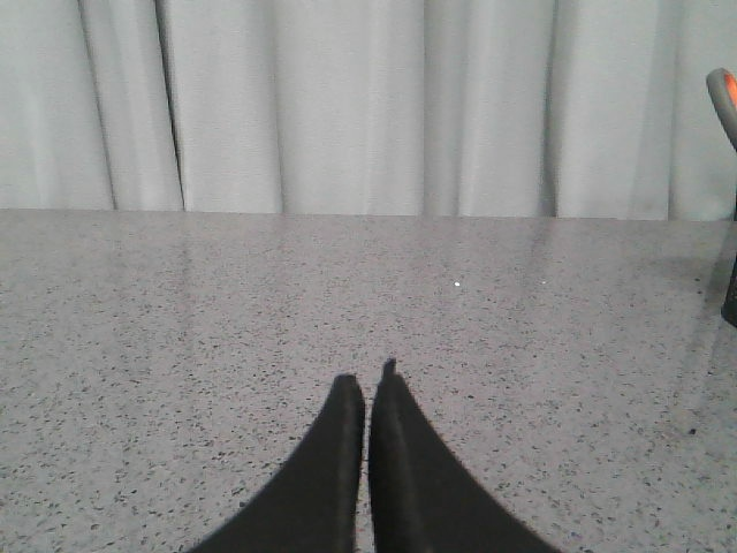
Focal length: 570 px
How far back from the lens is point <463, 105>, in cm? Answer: 61.1 centimeters
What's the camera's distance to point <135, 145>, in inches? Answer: 23.6 inches
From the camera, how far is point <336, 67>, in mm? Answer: 596 millimeters
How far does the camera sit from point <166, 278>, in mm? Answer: 451 millimeters
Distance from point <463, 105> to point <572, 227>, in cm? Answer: 17.6 centimeters
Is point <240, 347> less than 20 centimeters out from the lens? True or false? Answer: False
